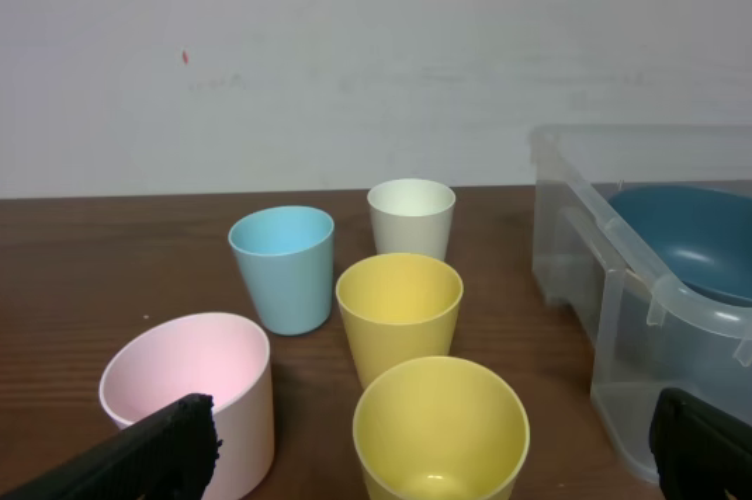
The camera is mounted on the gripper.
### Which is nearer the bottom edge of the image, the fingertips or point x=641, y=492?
Point x=641, y=492.

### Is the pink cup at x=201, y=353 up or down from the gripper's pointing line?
Down.

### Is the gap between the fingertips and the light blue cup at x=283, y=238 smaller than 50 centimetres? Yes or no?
Yes.

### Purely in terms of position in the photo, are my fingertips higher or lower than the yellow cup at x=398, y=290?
Lower.

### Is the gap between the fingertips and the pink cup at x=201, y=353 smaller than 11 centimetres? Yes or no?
No.

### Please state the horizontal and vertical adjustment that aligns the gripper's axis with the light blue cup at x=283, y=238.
11.3 centimetres to the left / 7.7 centimetres down.

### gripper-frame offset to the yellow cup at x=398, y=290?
1.8 centimetres to the left / 9.1 centimetres down / 20.4 centimetres forward.

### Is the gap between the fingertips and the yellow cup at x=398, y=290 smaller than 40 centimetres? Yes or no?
Yes.

